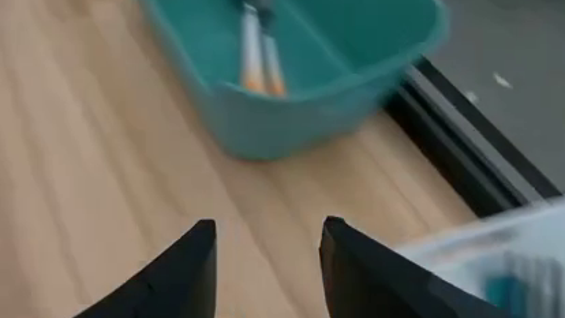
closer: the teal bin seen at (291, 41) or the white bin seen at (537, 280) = The white bin.
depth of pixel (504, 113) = 155.8 cm.
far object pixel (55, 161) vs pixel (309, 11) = Pixel (309, 11).
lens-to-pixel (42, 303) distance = 20.1 cm.
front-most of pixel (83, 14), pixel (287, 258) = Pixel (287, 258).
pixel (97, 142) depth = 25.7 cm.
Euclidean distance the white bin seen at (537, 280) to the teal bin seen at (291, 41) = 21.5 cm.
